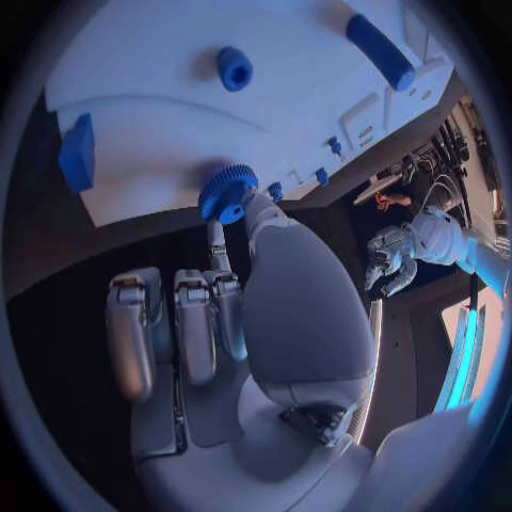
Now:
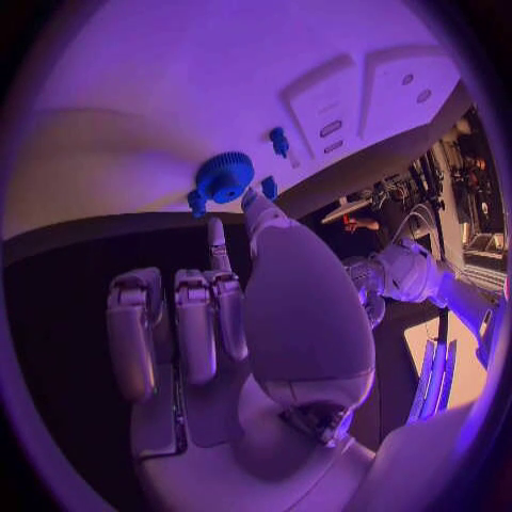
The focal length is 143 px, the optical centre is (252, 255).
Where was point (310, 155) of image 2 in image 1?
[351, 149]
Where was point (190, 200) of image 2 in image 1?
[272, 189]
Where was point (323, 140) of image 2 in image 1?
[360, 139]
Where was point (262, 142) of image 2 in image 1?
[323, 147]
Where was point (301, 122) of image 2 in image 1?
[348, 132]
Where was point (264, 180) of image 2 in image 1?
[318, 171]
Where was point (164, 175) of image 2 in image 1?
[263, 171]
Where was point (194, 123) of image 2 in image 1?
[294, 139]
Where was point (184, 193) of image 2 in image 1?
[267, 185]
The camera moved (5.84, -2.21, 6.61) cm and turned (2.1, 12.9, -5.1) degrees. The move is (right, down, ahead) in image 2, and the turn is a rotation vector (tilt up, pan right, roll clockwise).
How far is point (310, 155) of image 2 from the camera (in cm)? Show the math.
Match in image 1: (351, 149)
Lens distortion: too large to triangulate
Depth by eye ~ 15.4 cm
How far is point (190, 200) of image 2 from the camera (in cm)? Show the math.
Match in image 1: (272, 189)
Lens distortion: too large to triangulate
Depth by eye ~ 14.7 cm
